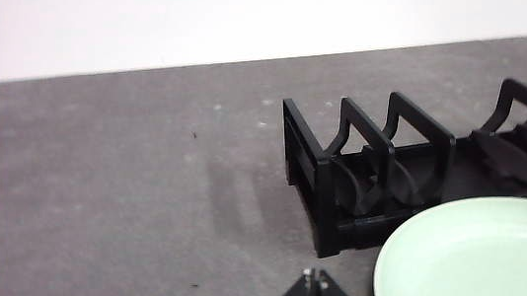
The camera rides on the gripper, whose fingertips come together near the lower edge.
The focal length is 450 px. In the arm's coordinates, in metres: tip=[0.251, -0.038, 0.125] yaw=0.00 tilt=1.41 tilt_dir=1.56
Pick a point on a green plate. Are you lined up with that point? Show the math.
Green plate: pixel (505, 293)
Going straight down, the gripper lands: below the image
Offset right in the image ≈ 0.124 m
Offset up in the image ≈ 0.116 m
Image right, in the arm's axes = (cos(yaw), sin(yaw)) = (cos(0.00), sin(0.00)) = (1.000, 0.000)
Image up, in the arm's axes = (-sin(yaw), cos(yaw)) = (0.000, 1.000)
Move = offset right * image right + offset up * image up = 0.124 * (1.000, 0.000) + 0.116 * (0.000, 1.000) = (0.124, 0.116) m
Target = tip + move = (0.251, -0.038) + (0.124, 0.116) = (0.375, 0.078) m
Length of the move = sqrt(0.124^2 + 0.116^2) = 0.170 m
Lined up (within 0.02 m)? 0.170 >= 0.02, so no
